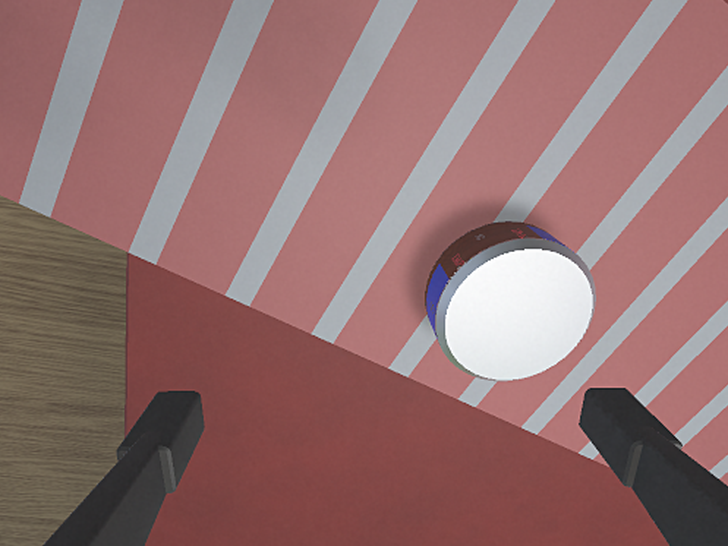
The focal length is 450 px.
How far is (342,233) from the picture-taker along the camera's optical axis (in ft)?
0.791

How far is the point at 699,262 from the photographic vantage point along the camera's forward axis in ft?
0.876

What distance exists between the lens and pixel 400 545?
1.163 feet

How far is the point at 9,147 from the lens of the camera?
21.0cm

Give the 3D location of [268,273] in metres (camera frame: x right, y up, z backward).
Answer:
(-0.052, 0.000, -0.247)

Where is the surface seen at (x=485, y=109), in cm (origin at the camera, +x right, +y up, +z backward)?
(6.0, 8.0, -22.0)

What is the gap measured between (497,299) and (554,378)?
0.348ft

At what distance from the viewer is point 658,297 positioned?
27.5 cm

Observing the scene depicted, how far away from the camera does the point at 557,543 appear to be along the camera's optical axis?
370 mm

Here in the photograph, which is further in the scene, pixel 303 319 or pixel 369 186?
pixel 303 319

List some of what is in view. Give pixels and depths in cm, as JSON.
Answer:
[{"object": "can", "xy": [509, 300], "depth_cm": 22.6}]

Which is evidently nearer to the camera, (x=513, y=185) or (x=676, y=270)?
(x=513, y=185)

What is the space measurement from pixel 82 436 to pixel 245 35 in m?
1.236

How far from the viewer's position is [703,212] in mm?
254

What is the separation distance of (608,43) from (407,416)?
0.239 meters

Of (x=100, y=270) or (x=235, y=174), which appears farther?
(x=100, y=270)

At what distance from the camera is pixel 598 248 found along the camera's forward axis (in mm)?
258

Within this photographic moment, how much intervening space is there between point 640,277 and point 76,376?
45.82 inches
